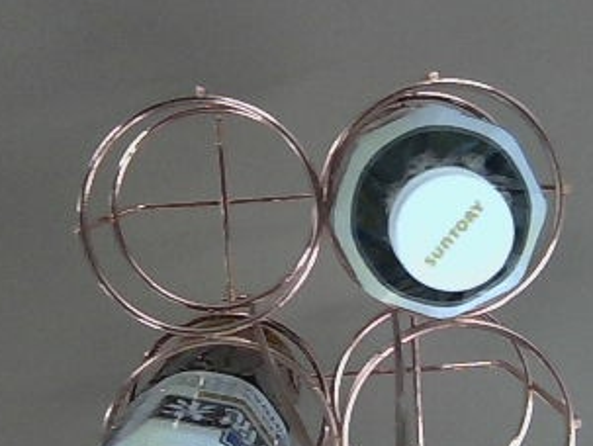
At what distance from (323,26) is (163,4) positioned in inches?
3.58

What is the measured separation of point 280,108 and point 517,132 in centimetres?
13.6

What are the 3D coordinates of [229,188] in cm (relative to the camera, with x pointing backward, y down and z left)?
(-52.4, -2.0, 3.8)

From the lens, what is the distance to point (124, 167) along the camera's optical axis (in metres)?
0.520

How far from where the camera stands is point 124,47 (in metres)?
0.519

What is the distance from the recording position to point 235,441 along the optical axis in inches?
12.71

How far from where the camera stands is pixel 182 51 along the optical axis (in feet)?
1.701

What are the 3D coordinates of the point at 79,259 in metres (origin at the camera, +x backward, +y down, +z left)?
(-0.528, 0.021, 0.125)

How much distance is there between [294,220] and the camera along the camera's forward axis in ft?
1.722

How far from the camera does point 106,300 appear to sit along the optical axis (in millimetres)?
530

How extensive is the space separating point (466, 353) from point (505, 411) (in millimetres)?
43

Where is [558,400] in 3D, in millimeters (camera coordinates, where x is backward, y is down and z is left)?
(-527, 104, -154)

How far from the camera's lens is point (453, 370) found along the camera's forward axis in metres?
0.529

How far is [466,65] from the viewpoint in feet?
1.691

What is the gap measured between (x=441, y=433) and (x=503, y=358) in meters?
0.057

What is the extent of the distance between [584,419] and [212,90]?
289mm

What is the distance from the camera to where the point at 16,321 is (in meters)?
0.530

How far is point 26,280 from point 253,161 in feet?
0.484
